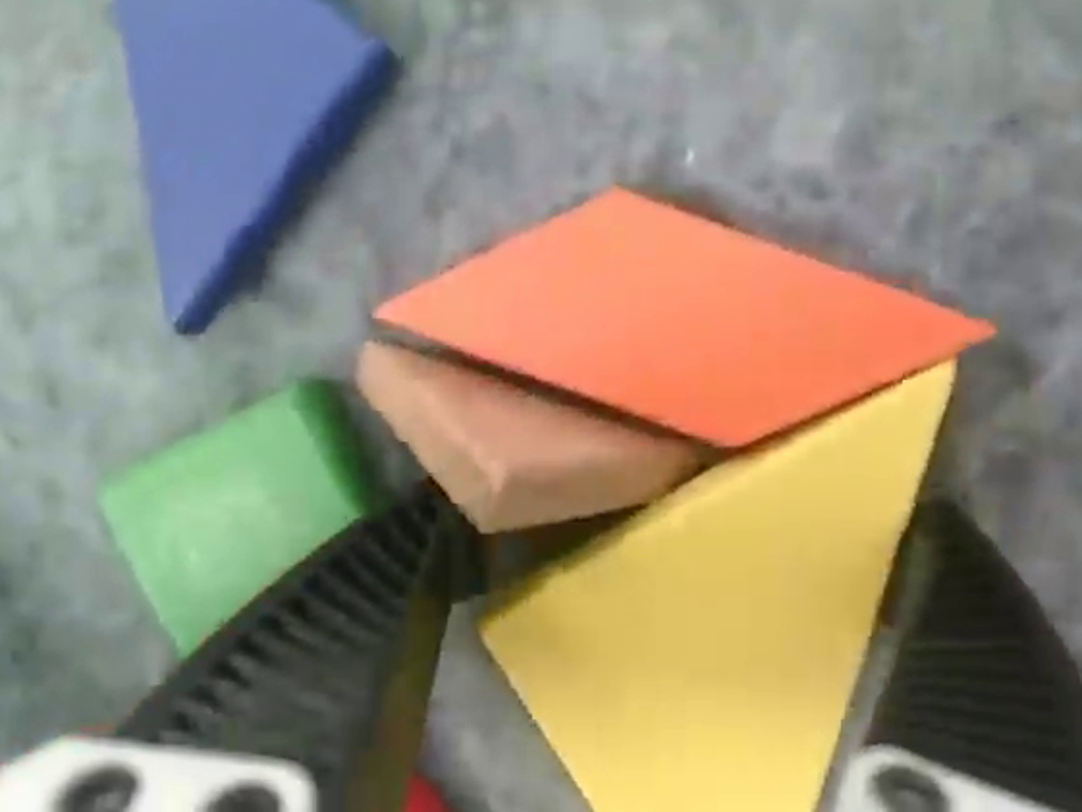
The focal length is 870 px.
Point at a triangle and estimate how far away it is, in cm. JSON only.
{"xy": [255, 80], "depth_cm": 10.9}
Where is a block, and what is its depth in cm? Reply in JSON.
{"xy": [683, 658], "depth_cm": 11.1}
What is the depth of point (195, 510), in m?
0.118
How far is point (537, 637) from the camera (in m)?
0.112
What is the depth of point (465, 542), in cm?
11.3
